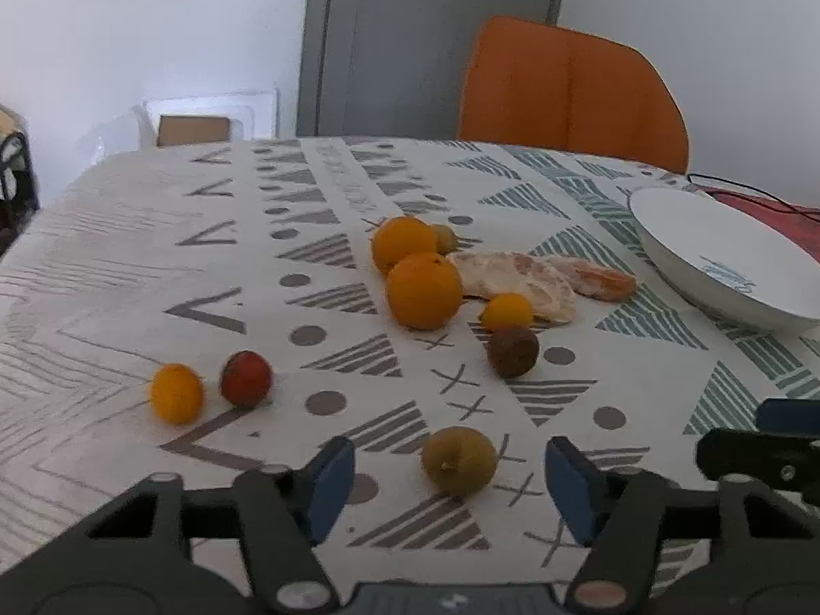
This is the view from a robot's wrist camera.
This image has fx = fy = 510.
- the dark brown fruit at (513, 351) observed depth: 24.0 cm
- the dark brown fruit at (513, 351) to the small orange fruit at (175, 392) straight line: 15.3 cm
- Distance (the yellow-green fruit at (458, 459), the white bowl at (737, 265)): 35.6 cm
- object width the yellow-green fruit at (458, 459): 2.8 cm
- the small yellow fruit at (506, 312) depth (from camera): 26.7 cm
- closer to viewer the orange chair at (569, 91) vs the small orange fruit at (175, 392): the small orange fruit
